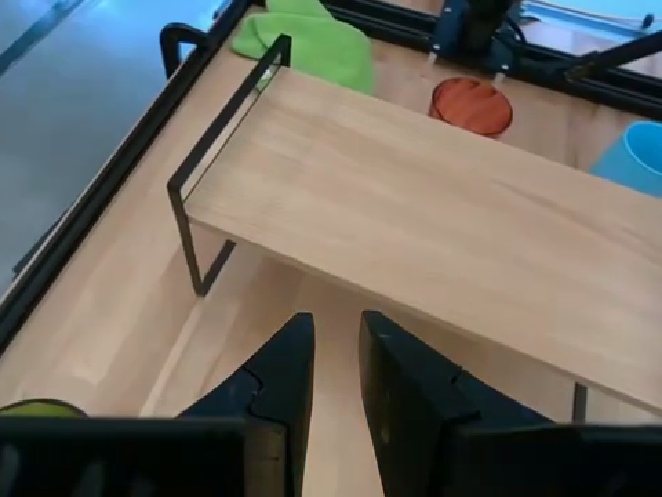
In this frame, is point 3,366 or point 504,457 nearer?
point 504,457

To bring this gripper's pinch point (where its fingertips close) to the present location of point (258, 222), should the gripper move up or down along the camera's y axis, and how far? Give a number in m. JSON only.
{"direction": "up", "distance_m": 0.040}

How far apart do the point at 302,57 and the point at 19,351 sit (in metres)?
0.505

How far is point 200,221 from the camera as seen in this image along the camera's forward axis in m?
0.335

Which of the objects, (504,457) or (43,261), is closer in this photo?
(504,457)

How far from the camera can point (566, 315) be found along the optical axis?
33.8cm

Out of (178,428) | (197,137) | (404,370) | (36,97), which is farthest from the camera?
(36,97)

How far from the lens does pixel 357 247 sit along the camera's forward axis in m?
0.343

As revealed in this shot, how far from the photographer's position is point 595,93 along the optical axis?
69.9 centimetres

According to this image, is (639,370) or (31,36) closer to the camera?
(639,370)

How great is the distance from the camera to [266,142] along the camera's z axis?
0.384 meters

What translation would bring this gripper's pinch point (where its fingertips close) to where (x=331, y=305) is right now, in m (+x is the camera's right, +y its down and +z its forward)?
(-0.002, 0.040, 0.361)

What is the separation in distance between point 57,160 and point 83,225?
4.166 ft

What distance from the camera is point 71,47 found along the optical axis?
1793 millimetres

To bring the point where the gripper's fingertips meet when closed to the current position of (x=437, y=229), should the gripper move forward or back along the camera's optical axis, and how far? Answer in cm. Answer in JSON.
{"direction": "forward", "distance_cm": 25.3}

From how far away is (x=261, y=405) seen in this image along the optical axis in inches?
2.38

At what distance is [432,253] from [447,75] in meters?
0.453

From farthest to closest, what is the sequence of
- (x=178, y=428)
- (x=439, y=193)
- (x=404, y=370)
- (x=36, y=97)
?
(x=36, y=97), (x=439, y=193), (x=404, y=370), (x=178, y=428)

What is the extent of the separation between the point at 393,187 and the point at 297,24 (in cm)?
41.1

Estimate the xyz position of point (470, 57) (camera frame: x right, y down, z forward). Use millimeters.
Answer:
(210, -289, 694)

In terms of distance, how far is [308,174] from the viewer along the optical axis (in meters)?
0.373

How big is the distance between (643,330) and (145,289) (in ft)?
1.424

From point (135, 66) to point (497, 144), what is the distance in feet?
5.861

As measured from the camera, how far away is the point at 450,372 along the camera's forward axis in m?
0.075

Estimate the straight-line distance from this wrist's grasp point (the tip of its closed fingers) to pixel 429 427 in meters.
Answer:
0.047

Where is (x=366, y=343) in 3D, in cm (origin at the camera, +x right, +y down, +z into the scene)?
(0.7, 2.0, 9.7)

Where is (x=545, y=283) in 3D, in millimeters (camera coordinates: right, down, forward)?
(161, 27, 350)
